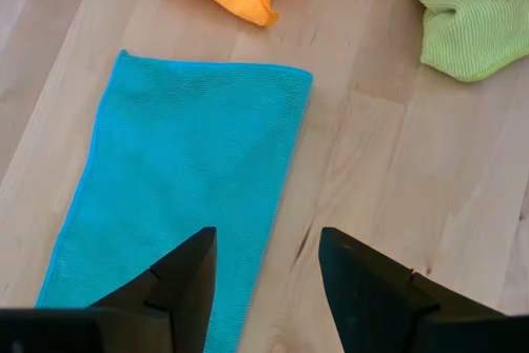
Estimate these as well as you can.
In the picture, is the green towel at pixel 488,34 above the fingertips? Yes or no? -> yes
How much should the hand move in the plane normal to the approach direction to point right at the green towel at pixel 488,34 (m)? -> 0.159 to the right / 0.076 up
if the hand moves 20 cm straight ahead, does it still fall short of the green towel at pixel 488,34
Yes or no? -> no
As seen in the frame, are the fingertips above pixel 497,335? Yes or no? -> yes
